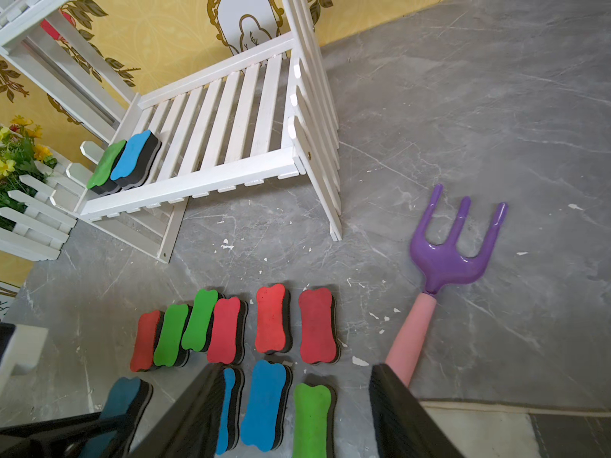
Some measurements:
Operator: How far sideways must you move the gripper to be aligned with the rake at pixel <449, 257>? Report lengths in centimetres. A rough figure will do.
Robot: right 16 centimetres
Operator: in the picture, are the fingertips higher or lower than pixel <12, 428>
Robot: higher
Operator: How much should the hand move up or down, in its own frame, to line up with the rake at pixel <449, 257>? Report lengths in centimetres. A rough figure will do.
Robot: down 5 centimetres
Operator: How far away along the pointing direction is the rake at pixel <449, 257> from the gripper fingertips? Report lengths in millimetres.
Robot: 165 millimetres
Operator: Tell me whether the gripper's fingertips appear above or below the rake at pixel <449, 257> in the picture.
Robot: below
